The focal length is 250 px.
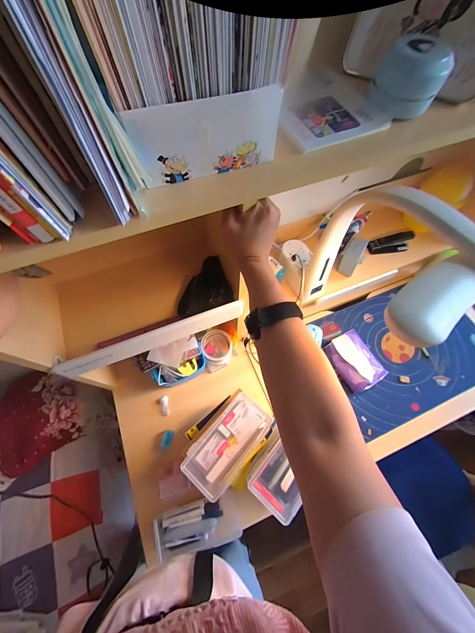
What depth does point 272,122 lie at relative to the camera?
25.4cm

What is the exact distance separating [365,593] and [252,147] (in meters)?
0.387

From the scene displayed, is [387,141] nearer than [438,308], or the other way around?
[438,308]

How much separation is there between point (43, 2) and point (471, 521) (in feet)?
5.690

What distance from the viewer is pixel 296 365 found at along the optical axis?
267mm

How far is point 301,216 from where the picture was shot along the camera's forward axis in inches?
30.91

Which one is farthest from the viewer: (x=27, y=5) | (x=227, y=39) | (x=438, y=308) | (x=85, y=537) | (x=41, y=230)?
(x=85, y=537)

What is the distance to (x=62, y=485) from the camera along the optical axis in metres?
0.794

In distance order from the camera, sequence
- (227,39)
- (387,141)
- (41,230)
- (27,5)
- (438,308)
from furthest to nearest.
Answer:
(387,141) > (438,308) > (41,230) > (227,39) > (27,5)

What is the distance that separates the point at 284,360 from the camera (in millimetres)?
278

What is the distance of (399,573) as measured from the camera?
15.9 cm

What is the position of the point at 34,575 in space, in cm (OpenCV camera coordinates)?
(-59.7, 76.2, 72.3)

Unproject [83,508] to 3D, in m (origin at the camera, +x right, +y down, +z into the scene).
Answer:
(-0.488, 0.607, 0.776)

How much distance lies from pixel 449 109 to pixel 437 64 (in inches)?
3.97

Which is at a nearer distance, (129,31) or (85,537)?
(129,31)

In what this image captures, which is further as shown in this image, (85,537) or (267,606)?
(85,537)

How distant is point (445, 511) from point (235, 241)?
152.3cm

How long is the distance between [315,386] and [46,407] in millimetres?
942

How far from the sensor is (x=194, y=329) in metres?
0.547

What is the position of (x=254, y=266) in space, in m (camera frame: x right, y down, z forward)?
(0.023, -0.066, 0.321)

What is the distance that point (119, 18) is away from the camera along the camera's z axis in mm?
165

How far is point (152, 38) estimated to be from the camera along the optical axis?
0.585ft

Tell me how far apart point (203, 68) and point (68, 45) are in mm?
96
